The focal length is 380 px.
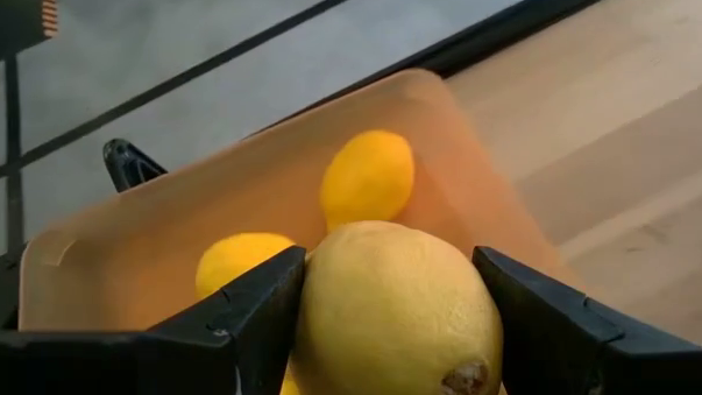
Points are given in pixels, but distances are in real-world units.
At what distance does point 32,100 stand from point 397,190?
7.178ft

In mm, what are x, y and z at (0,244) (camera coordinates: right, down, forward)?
(-1282, 170, 1348)

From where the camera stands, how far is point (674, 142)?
239 mm

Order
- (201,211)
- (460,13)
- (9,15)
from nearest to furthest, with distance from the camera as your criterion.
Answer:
(201,211), (460,13), (9,15)

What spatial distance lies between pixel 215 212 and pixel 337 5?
62.87 inches

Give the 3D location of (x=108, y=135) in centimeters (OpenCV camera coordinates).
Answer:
(-99.8, -25.4, 153.1)

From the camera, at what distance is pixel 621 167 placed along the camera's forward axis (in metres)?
0.238

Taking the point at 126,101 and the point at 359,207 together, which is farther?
the point at 126,101

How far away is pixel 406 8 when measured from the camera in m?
1.529

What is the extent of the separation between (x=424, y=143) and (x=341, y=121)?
60mm

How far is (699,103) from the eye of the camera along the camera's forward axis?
247 mm

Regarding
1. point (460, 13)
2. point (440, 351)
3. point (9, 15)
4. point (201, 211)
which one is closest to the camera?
point (440, 351)

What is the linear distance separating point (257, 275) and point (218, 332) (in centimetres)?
2.5

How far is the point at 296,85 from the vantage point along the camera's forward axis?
4.780 feet

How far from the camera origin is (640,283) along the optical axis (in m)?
0.208

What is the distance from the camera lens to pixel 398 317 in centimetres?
7.6

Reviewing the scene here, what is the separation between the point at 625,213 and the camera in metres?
0.225

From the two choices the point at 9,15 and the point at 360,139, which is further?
the point at 9,15

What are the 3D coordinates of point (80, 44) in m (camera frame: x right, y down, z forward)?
(-1.345, -0.759, 1.847)

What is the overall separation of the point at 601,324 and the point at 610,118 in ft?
0.796

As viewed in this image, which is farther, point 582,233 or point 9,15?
point 9,15

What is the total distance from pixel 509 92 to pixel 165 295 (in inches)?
11.09

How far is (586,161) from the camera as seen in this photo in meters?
0.244
